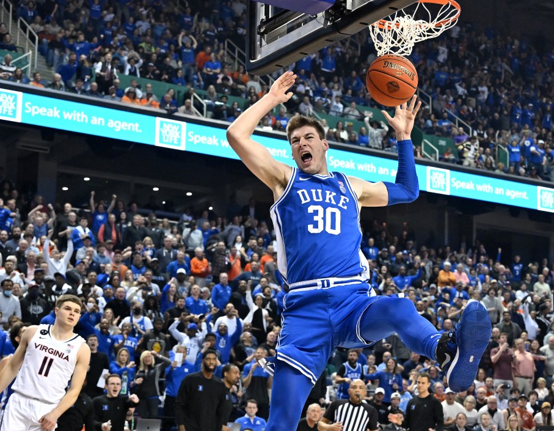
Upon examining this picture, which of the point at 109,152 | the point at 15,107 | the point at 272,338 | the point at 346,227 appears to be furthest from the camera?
the point at 109,152

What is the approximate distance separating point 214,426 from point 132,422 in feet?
6.60

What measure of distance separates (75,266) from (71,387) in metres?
9.07

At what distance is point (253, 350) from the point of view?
1530cm

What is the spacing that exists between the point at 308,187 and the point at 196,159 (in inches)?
824

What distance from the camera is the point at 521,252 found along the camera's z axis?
1282 inches

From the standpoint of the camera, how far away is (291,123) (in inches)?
229

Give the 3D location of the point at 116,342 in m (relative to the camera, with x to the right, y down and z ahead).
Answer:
(-2.66, 2.11, 13.92)

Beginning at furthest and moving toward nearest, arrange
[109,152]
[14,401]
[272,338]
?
[109,152], [272,338], [14,401]

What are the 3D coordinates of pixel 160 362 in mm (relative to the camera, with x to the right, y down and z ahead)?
(-1914, 2428, 13828)

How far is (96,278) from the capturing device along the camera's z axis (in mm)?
16086

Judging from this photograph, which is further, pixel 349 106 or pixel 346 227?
pixel 349 106

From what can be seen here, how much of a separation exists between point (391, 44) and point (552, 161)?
2171cm

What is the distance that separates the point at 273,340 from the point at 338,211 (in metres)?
9.69

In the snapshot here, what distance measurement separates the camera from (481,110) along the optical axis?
31104 millimetres

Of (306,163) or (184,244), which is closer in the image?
(306,163)

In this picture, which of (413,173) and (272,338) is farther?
(272,338)

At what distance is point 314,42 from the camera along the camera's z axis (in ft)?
23.3

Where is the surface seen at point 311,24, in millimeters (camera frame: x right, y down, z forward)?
(295, -1617, 7156)

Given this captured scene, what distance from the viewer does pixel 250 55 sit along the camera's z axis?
771 centimetres

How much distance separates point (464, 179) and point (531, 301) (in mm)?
5315

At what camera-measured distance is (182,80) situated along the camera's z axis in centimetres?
2380

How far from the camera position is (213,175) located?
27.3 metres
